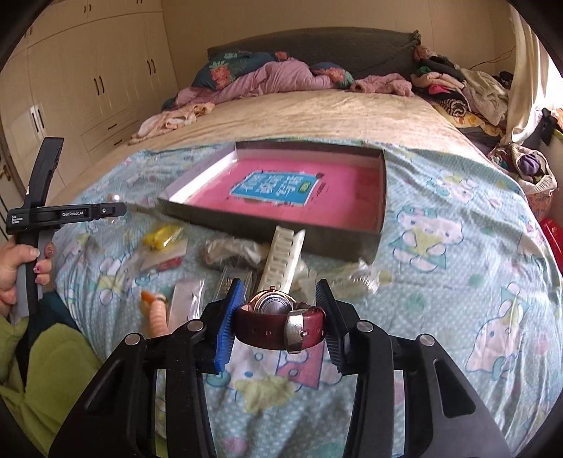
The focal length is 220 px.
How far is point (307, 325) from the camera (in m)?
0.082
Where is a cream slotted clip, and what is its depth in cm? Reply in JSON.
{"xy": [285, 260], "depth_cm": 18.7}
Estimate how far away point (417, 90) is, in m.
1.173
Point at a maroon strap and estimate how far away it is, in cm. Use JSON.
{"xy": [277, 328], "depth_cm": 8.1}
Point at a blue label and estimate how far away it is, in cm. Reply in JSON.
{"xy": [274, 187], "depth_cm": 32.3}
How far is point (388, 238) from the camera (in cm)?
21.8
